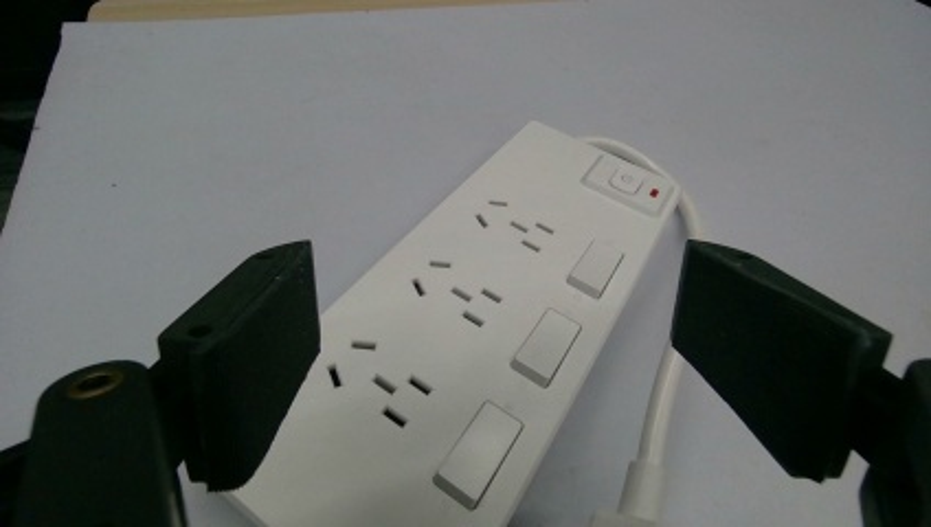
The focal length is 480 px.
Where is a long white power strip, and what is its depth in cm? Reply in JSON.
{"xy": [484, 330], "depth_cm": 16.7}
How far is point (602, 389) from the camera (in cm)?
18.5
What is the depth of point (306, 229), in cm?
22.1
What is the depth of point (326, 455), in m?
0.136
